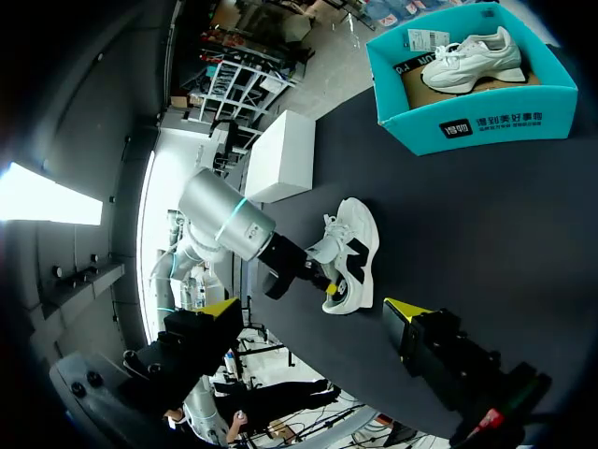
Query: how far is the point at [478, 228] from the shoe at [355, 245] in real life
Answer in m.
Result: They're about 0.275 metres apart.
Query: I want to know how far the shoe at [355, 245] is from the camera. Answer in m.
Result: Maybe 0.440 metres.
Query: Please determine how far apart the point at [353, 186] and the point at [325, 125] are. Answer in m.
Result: That's roughly 0.310 metres.
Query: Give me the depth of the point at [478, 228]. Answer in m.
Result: Depth: 0.270 metres.
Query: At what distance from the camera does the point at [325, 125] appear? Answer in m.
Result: It's roughly 0.674 metres from the lens.
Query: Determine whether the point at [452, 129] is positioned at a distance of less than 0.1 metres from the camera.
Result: No.
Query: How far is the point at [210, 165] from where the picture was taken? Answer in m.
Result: 4.061 metres, roughly.
